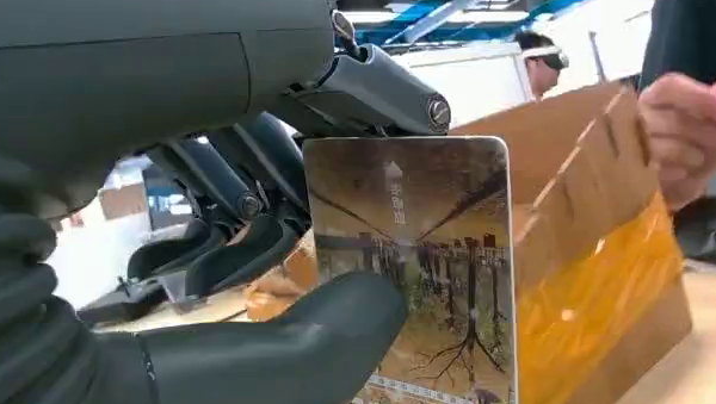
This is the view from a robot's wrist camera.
The camera sees the surface at x=124, y=322 at a depth of 37.6 inches.
From the lens, the surface at x=542, y=322 is about 7.3 inches away.
The actual distance between the surface at x=477, y=100 and the surface at x=697, y=69 is close to 11.0 inches.
The surface at x=697, y=69 sits 23.4 inches from the camera.
